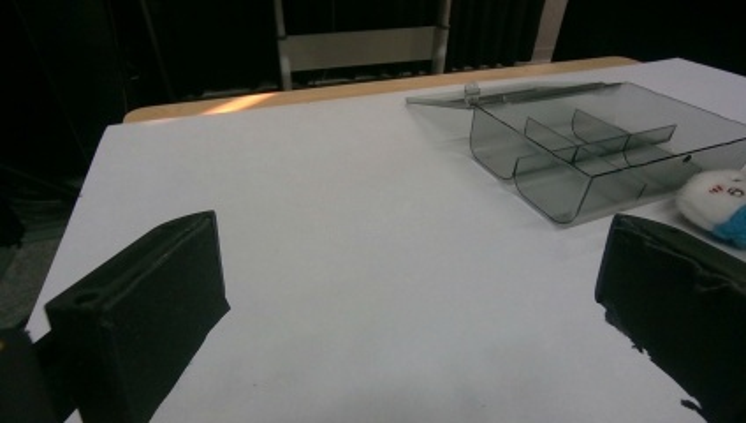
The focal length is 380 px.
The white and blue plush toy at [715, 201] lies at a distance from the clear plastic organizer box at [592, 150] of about 9.2 cm.
